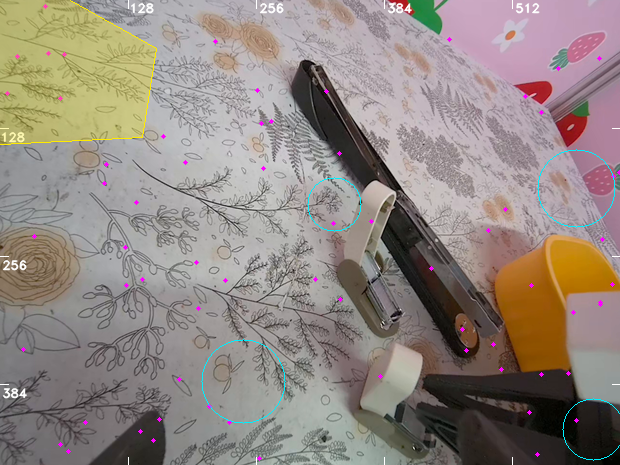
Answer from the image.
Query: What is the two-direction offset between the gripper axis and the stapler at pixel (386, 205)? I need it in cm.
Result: Shift 4.9 cm to the right and 1.2 cm up.
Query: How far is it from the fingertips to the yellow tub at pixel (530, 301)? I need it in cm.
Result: 29.8 cm in a straight line.
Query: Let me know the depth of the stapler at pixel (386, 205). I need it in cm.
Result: About 21.3 cm from the camera.
